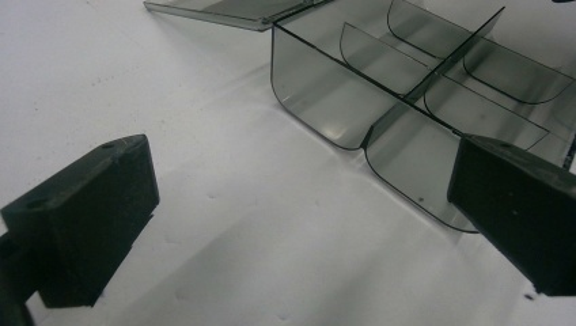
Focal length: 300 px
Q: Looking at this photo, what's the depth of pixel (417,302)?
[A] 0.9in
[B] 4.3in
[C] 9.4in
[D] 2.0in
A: [B]
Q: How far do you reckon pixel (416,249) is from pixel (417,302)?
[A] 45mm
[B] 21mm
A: [B]
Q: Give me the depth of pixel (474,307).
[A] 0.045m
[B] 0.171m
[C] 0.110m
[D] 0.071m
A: [C]
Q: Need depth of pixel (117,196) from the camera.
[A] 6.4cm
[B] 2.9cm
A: [A]
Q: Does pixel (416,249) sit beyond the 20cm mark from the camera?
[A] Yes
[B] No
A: [B]
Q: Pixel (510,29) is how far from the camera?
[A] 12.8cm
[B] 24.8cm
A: [B]
